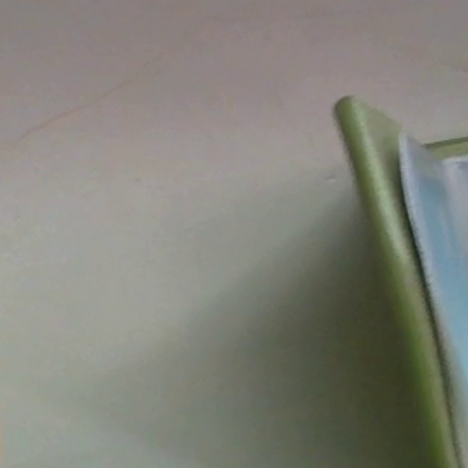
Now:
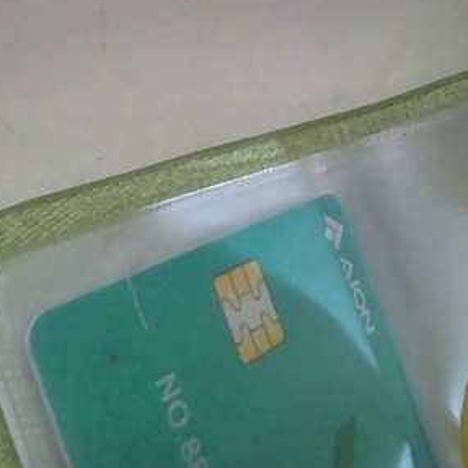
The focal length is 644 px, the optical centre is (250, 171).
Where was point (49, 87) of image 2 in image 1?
[240, 116]
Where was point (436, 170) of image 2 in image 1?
out of view
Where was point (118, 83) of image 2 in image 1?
[283, 121]
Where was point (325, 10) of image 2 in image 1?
[417, 95]
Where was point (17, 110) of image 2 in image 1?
[218, 127]
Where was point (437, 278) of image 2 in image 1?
out of view
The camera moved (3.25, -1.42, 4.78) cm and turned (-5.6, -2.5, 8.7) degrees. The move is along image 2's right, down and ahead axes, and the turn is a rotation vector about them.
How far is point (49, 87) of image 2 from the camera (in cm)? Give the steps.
Same point in image 1: (240, 116)
Lens distortion: small
Without the rotation = (240, 116) rotated by (5.6, 2.5, -8.7) degrees = (255, 52)
Shift in x = 255 - 49 = 206 px
Pixels from centre = 255 - 250 = 5 px
Depth = (focal length * move right - pixels from centre * move ahead) / shift = (644 * 3.25 - 5 * 4.78) / 206 = (2093 - 23.9) / 206 = 2069.1 / 206 = 10.0 cm
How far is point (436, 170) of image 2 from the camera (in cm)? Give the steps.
Same point in image 1: out of view, so can't triangulate
Depth: about 11.5 cm
